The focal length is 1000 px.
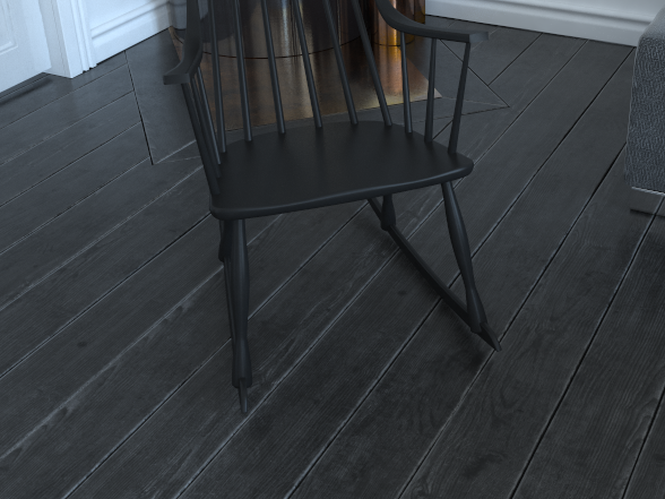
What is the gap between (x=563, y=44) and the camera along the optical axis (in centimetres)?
346

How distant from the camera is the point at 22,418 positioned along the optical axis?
6.55 ft

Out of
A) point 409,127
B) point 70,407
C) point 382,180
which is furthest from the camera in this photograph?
point 409,127

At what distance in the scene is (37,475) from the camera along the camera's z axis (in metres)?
1.87

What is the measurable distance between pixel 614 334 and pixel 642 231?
16.9 inches

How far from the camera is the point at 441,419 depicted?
1.91m

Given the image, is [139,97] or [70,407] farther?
[139,97]

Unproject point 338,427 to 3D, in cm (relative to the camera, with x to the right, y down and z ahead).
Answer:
(1, 33, 191)

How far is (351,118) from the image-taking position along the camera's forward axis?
2.25 metres

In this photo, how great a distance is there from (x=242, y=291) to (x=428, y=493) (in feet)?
1.64

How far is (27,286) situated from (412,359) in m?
0.92

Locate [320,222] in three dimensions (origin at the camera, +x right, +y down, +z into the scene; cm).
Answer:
(-3, -7, 253)

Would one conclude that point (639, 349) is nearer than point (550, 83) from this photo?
Yes

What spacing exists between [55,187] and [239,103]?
66 centimetres

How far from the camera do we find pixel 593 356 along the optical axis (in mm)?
2027

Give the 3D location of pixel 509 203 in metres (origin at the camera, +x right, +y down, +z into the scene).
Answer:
(0.46, -0.12, 2.56)

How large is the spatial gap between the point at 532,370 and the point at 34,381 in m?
0.99

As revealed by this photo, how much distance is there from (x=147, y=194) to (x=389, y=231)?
687 millimetres

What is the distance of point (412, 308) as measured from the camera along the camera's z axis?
2204mm

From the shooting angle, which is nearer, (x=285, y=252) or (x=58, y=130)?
(x=285, y=252)

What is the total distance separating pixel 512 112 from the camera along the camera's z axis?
119 inches

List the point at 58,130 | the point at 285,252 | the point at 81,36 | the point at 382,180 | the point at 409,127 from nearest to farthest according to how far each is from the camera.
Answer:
1. the point at 382,180
2. the point at 409,127
3. the point at 285,252
4. the point at 58,130
5. the point at 81,36

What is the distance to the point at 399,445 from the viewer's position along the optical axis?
1.86 metres
